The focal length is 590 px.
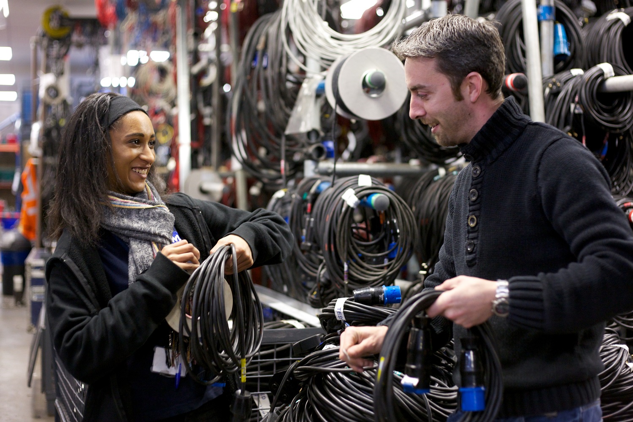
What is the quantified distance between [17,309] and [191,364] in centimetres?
707

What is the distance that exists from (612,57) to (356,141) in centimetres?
226

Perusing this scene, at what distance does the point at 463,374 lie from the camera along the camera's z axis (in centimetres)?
122

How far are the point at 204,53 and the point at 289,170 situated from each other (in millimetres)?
2738

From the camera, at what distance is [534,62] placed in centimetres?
278

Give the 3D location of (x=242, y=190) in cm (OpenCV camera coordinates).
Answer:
(-65, -18, 520)

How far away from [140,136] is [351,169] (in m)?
1.92

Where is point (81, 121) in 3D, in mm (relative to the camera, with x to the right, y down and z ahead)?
(-675, -257, 1684)

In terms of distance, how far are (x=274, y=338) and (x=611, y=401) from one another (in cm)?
116

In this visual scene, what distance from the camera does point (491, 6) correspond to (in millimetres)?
3682

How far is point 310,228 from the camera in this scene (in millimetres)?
3131

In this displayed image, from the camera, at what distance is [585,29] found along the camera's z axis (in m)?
3.40

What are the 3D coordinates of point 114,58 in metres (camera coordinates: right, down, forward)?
(-2.33, -1.77, 6.79)

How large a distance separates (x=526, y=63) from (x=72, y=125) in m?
2.38

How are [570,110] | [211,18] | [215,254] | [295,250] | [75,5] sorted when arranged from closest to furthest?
[215,254] → [570,110] → [295,250] → [211,18] → [75,5]

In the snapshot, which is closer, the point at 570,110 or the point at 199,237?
the point at 199,237

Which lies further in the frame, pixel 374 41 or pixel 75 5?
pixel 75 5

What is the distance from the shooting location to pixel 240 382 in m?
1.58

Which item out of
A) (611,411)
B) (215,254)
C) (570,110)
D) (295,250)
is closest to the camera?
(215,254)

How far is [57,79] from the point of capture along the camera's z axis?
8.05 metres

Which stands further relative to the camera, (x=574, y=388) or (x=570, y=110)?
(x=570, y=110)

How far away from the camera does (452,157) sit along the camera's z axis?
369 cm

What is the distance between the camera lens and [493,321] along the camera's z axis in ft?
4.27
